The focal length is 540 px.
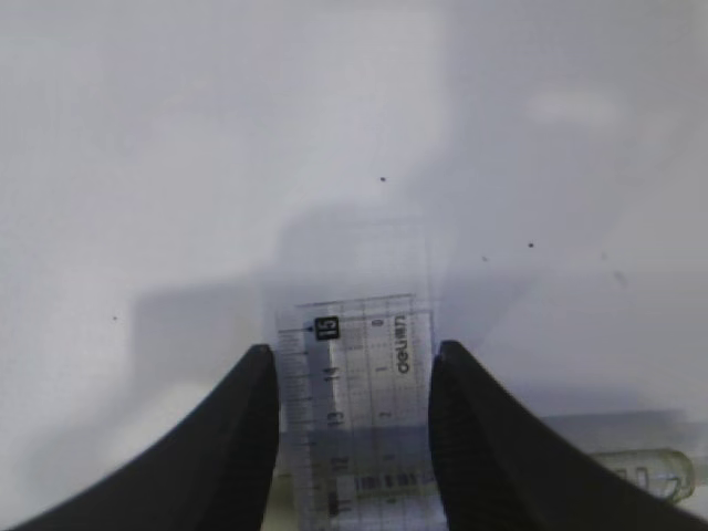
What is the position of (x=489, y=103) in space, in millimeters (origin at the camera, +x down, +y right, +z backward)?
(-32, 30, -124)

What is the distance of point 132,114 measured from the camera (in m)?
0.118

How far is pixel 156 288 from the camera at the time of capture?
123 mm

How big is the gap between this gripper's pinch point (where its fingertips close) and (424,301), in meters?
0.022

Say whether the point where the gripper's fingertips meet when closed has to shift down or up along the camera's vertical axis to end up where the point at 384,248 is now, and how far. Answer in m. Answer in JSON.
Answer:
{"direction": "up", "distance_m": 0.025}

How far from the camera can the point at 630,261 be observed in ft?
0.427

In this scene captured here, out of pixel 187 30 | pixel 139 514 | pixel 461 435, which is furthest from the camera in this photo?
pixel 187 30

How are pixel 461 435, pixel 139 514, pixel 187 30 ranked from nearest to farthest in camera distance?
pixel 139 514
pixel 461 435
pixel 187 30

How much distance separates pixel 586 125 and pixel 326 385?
83 millimetres

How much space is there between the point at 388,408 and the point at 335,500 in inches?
0.93

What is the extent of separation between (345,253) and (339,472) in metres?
0.049

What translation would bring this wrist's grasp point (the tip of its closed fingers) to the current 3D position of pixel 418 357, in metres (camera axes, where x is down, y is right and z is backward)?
(0.000, 0.015, -0.002)

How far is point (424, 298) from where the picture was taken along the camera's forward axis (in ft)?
0.418

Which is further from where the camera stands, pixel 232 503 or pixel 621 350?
pixel 621 350

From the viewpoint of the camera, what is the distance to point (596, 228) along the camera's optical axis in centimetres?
12.9

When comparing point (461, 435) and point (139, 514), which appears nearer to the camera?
point (139, 514)

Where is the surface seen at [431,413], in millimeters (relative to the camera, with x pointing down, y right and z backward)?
(36, 16, -116)

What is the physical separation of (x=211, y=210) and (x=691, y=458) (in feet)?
0.434

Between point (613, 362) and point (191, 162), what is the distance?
4.33 inches

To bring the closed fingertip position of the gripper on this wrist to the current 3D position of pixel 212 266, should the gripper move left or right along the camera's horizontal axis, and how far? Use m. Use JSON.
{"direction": "left", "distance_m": 0.031}

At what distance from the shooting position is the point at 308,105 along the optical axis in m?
0.121

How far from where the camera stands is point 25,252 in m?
0.120

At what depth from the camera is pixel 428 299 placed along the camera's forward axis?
128mm

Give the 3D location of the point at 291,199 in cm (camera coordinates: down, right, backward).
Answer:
(-1.0, -1.5, -12.3)

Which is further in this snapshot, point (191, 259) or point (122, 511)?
point (191, 259)

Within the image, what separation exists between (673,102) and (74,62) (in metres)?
0.133

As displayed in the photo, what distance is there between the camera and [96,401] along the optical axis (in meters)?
0.125
